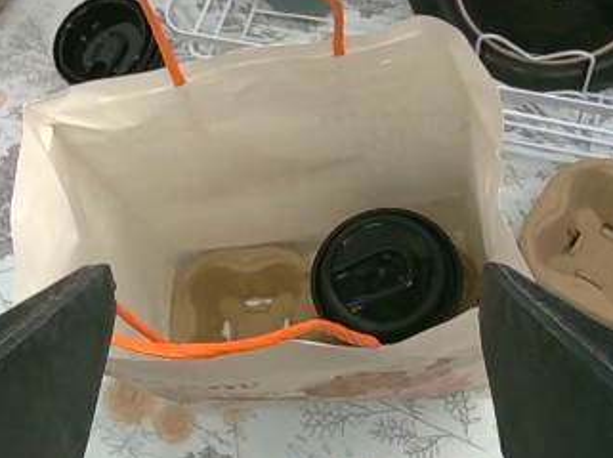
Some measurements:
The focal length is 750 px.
Prompt: Nearer to camera: pixel (319,14), or pixel (401,73)?
Response: pixel (401,73)

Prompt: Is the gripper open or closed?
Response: Open

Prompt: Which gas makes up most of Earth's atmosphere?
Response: Nitrogen

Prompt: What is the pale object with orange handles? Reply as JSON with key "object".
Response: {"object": "paper bag"}

Prompt: Give me the depth of pixel (415,205). No need to be exact.
Response: 19 in

Prompt: Compare pixel (386,39) with pixel (62,289): which one is closer to the camera?
Response: pixel (62,289)

Prompt: How far does the camera sit from the open paper bag at (262,130)? No need to be exact.
Response: 15 in

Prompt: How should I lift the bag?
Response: Lift it gently by both handles, keeping it upright so the contents don't tip.

